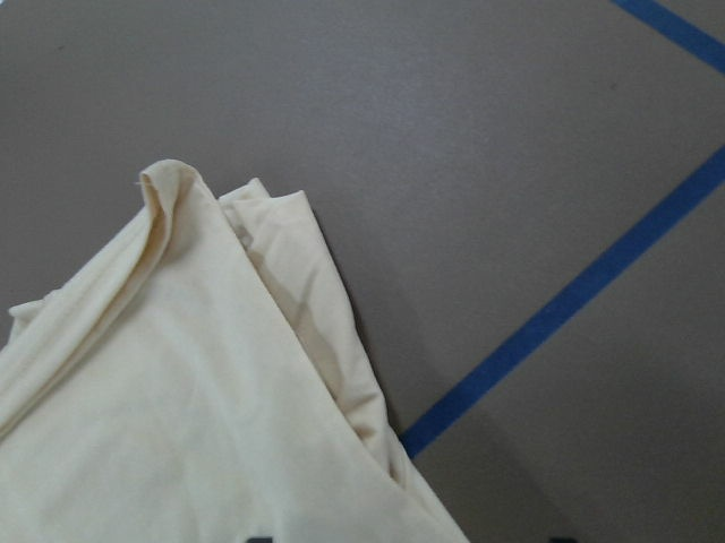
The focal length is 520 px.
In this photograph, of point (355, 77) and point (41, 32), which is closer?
point (355, 77)

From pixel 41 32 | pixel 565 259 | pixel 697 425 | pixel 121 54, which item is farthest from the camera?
pixel 41 32

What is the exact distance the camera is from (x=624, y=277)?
0.197 m

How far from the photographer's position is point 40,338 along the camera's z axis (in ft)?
0.904

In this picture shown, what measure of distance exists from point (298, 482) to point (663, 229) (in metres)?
0.169

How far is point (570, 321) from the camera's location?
20.0 centimetres

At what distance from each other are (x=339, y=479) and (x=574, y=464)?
0.280 feet

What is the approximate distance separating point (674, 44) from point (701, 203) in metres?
0.069

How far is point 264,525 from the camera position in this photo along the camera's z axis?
209 millimetres

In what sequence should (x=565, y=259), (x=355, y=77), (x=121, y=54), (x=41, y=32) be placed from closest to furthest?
(x=565, y=259) < (x=355, y=77) < (x=121, y=54) < (x=41, y=32)

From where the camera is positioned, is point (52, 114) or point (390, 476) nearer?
point (390, 476)

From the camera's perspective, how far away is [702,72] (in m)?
0.206

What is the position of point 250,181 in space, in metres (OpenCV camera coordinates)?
(-0.055, -0.043, 0.255)

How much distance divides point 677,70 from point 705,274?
8.4cm

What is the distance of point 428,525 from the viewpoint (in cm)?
18.4

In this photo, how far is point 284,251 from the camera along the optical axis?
0.229m

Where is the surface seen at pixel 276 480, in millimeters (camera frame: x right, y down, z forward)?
(-34, 83, 206)

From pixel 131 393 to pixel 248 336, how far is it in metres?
0.069

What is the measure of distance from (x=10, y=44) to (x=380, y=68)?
268 mm

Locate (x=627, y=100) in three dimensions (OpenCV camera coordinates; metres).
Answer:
(0.107, -0.069, 0.213)

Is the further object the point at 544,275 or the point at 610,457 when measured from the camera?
the point at 544,275

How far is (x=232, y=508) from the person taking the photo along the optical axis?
0.217 m

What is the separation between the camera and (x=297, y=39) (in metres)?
0.273
